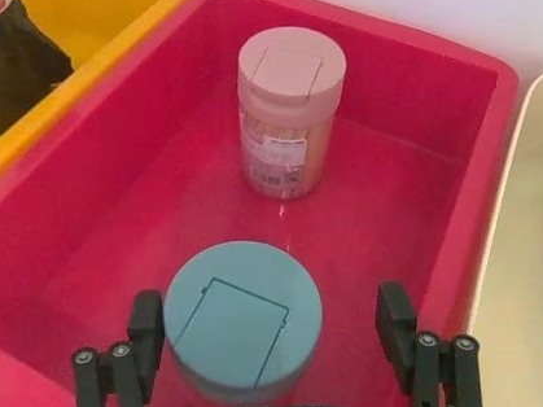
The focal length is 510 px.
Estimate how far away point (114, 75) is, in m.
0.247
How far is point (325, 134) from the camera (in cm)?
25.3
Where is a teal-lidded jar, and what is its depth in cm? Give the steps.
Position in the image: (241, 328)
Edges: (176, 358), (310, 274)
Size in pixels = √((310 - 176)² + (358 - 274)²) = 158 px
Real size ≈ 5.0 cm
Depth = focal length × real size / size in pixels = 510 × 5.0 / 158 = 16.1 cm
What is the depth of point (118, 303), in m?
0.248
